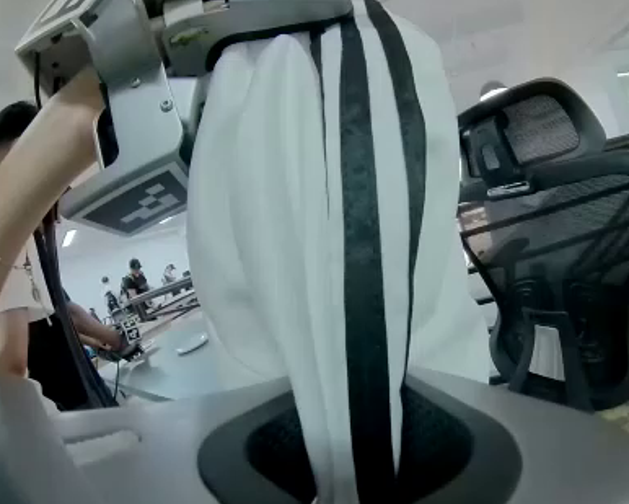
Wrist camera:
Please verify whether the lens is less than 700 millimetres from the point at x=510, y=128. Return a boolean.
True
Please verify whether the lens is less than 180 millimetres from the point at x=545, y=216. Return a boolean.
False
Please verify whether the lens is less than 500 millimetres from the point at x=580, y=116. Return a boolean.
True
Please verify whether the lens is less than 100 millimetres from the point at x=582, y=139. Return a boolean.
False
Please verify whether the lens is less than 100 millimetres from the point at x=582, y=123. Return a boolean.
False
